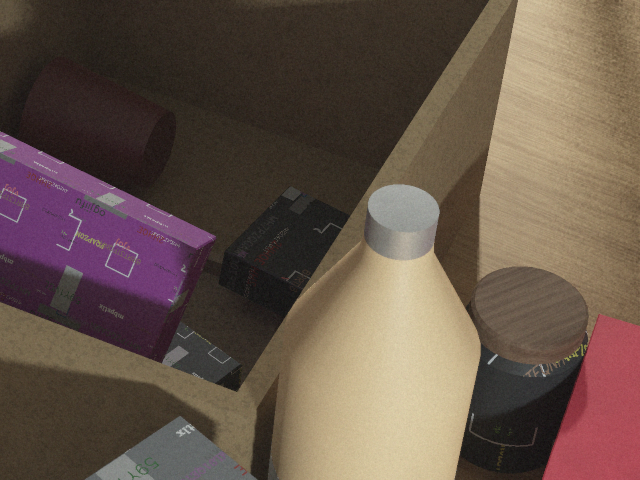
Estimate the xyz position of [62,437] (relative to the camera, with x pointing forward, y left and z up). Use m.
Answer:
(0.952, 0.129, -0.099)

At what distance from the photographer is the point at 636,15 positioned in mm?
1452

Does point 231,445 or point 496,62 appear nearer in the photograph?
point 231,445

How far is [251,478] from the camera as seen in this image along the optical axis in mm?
848

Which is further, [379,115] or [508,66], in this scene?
[508,66]

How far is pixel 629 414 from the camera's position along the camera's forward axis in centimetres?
102.4

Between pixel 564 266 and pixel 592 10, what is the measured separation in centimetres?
29.4

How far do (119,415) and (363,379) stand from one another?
165 mm

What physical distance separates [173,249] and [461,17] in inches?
12.01

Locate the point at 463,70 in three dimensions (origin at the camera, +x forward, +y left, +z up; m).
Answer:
(1.098, -0.083, 0.098)

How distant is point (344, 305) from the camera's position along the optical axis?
0.81 metres

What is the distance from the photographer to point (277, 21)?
4.074 ft

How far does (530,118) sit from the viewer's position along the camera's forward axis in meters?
1.35

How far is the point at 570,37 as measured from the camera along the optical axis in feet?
4.67

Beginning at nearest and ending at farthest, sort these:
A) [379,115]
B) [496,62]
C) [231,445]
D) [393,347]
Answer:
[393,347], [231,445], [496,62], [379,115]

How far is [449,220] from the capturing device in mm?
1203

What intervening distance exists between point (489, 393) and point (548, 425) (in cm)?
4.4
